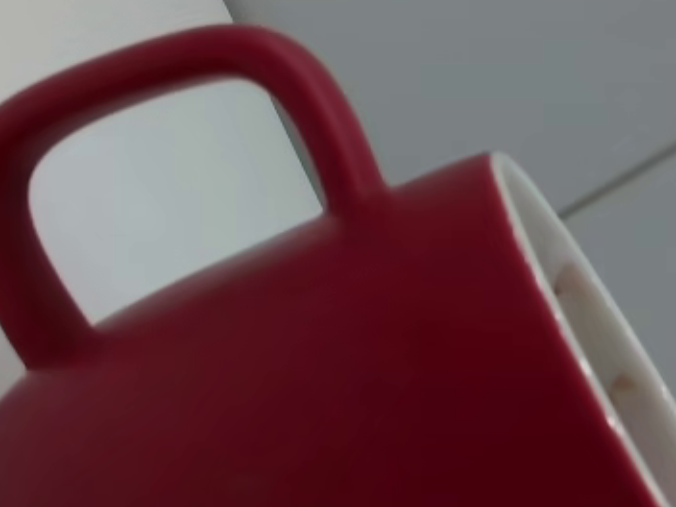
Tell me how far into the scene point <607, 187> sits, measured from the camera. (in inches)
15.3 in
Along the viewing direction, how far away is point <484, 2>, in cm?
41.2 cm
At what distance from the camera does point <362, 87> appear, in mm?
422 mm
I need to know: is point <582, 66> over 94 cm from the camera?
no
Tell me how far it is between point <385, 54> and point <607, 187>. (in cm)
9.5 cm
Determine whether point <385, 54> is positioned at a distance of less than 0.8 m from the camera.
yes
